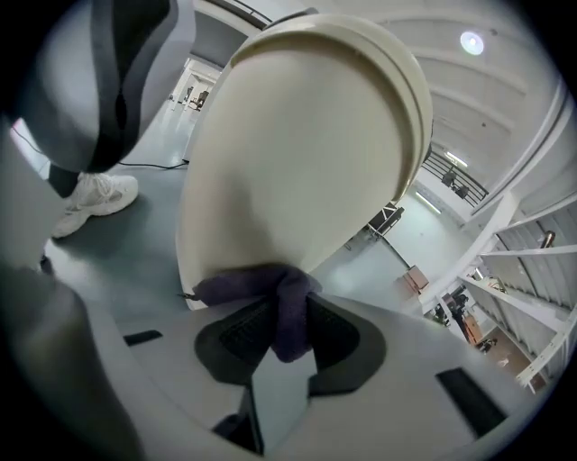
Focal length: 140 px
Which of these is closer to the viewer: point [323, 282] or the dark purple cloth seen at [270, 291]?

That's the dark purple cloth seen at [270, 291].

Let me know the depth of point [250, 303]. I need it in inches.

3.3 inches.

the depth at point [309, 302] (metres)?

0.094 metres, roughly.

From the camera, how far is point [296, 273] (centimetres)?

Roughly 10.9 centimetres.

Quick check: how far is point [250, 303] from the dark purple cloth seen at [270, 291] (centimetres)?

approx 2.5 centimetres

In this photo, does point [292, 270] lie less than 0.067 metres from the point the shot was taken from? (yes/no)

No

